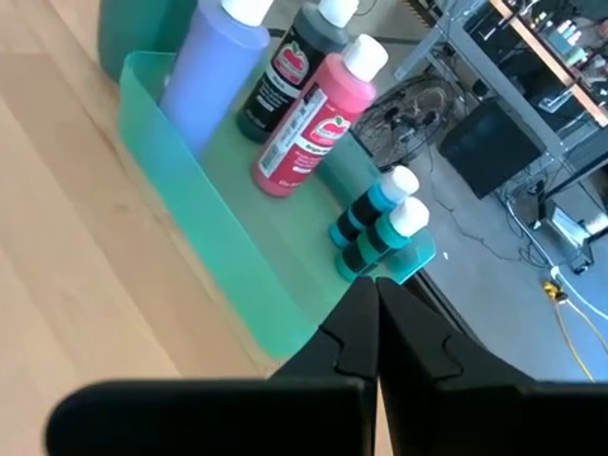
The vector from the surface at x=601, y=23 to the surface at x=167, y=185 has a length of 3.68m.
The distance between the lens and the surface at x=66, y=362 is 0.24m.
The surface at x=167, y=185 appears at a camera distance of 0.32m.
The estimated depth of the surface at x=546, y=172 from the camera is 3.03m.
